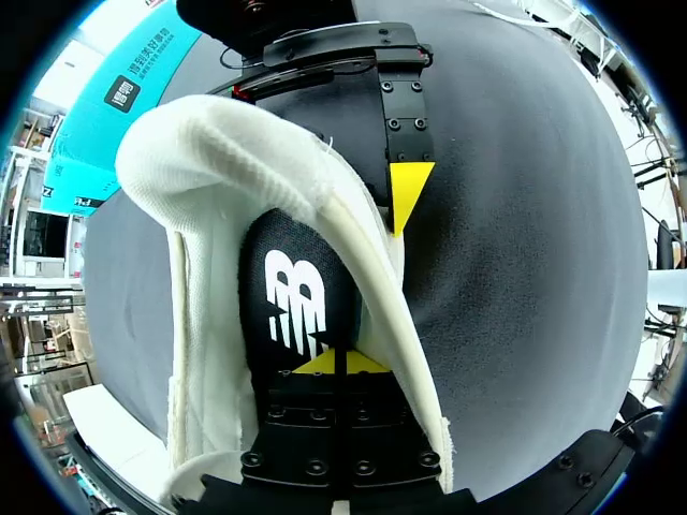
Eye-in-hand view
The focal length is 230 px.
(1) What's the as-the-crow-flies distance from the point at (440, 264) to the black insole at (295, 291) (m)?
Solution: About 0.083m
(2) How far from the camera would you say the black insole at (295, 291) is (m)?
Solution: About 0.097m
(3) The point at (308, 388) is how far from the point at (224, 383) (m)?
Solution: About 0.039m
(4) Which one is closer up, the point at (157, 349) or the point at (409, 382)?
Solution: The point at (409, 382)
(5) Range to the point at (224, 383) (m)?
Solution: About 0.079m
(6) Compared with the point at (412, 229), is the point at (300, 299) closer to the camera? Answer yes or no.
Solution: Yes
